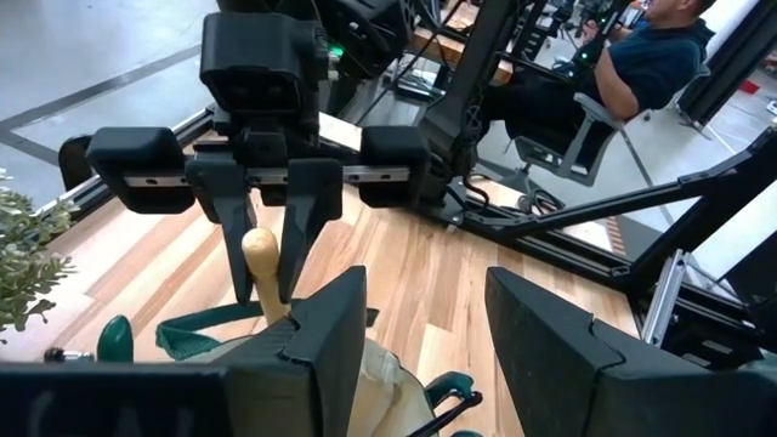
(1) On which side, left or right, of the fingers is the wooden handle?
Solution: left
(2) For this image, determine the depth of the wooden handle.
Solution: 7.5 inches
